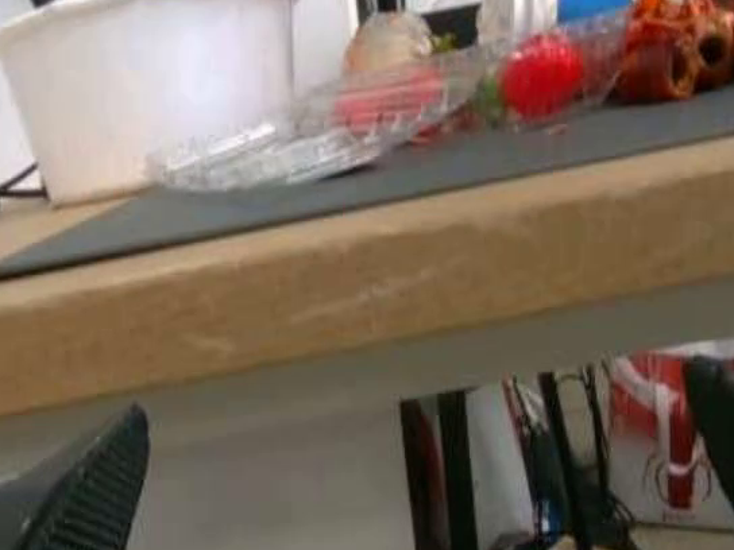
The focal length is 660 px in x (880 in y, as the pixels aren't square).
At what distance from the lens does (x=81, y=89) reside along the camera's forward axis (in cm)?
41.1

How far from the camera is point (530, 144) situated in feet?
0.80

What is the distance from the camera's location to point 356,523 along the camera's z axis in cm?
87.9

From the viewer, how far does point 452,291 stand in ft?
0.51

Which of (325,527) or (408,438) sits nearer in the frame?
(325,527)

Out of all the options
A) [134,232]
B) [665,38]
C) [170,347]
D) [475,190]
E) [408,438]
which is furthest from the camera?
[408,438]

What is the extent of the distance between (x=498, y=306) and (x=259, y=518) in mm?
773

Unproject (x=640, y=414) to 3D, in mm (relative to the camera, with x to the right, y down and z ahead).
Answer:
(569, 219, 1349)

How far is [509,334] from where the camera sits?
0.542 ft

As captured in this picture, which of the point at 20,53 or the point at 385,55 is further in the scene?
the point at 385,55

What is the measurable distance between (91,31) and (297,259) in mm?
304

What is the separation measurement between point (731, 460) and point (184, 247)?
13.8cm

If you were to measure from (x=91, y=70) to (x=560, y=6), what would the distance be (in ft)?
1.05

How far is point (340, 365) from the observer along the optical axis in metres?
0.17

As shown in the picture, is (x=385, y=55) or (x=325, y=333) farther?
(x=385, y=55)

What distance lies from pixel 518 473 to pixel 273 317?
3.471 ft

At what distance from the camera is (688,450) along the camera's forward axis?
1.30 m

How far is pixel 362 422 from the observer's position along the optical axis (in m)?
0.86

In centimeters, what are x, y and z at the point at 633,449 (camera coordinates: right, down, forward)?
(56.4, 27.7, 136.6)

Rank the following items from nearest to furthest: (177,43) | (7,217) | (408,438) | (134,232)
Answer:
(134,232)
(177,43)
(7,217)
(408,438)

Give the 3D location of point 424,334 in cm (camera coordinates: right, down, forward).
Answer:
(1.4, 1.1, 16.0)

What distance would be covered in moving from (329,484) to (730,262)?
0.76 metres

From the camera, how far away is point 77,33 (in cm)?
40.0
